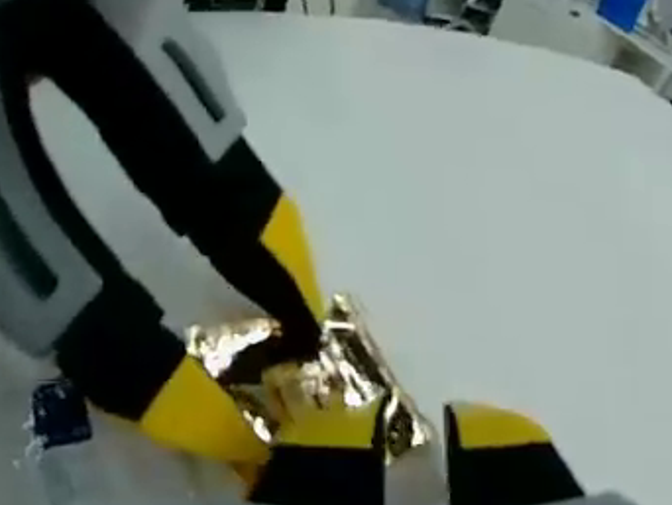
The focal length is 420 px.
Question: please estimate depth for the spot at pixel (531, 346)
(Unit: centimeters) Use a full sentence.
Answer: Measured from the camera, the spot at pixel (531, 346) is 15.5 cm away.

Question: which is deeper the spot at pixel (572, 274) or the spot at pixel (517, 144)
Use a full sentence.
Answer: Of the spot at pixel (572, 274) and the spot at pixel (517, 144), the one farther from the camera is the spot at pixel (517, 144).

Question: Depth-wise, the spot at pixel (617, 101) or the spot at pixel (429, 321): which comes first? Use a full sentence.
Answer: The spot at pixel (617, 101) and the spot at pixel (429, 321) differ in depth, and the closer of them is the spot at pixel (429, 321).

